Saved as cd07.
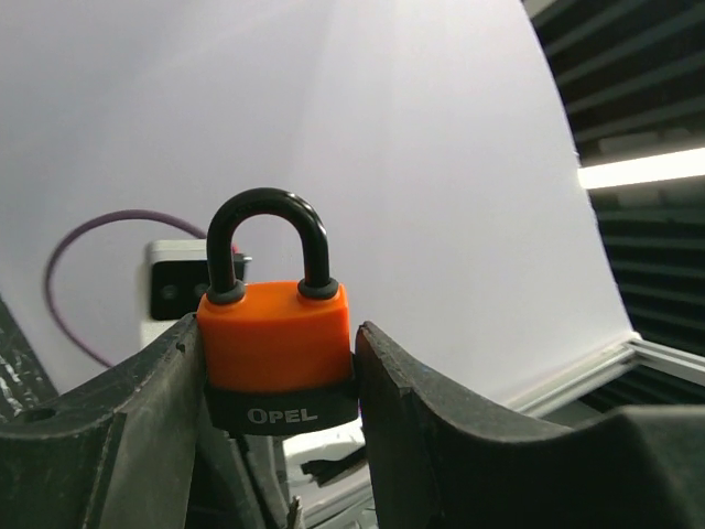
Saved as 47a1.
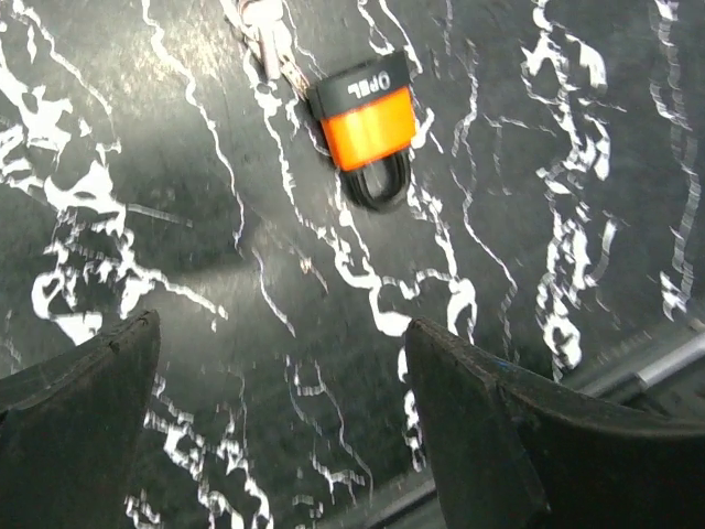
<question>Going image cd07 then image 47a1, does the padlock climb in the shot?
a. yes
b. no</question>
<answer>a</answer>
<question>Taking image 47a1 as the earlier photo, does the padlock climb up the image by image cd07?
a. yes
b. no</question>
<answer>b</answer>
